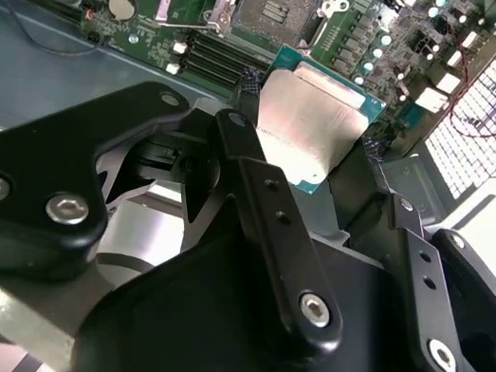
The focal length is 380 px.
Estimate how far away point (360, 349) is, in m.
0.067
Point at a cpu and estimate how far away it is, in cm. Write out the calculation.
Pixel: (309, 127)
Edges: (259, 95), (350, 150)
Size in the image = √((350 − 259)² + (150 − 95)²) = 106 px
Real size ≈ 4.2 cm
Depth = focal length × real size / size in the image = 380 × 4.2 / 106 = 15.1 cm
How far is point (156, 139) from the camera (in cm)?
10.2
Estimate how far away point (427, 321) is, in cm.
7.3
